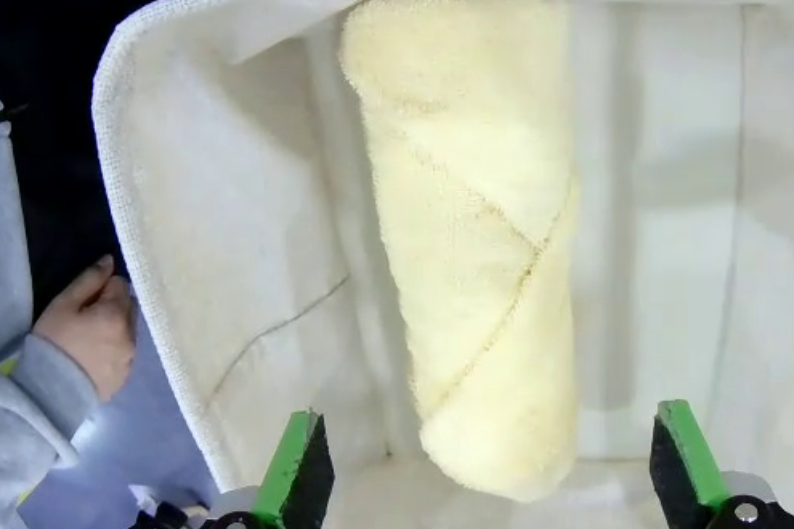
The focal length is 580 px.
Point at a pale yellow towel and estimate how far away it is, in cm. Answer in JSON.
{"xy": [475, 234], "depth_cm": 20.4}
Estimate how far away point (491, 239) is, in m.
0.204
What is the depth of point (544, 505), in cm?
30.8
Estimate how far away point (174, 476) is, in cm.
168.3
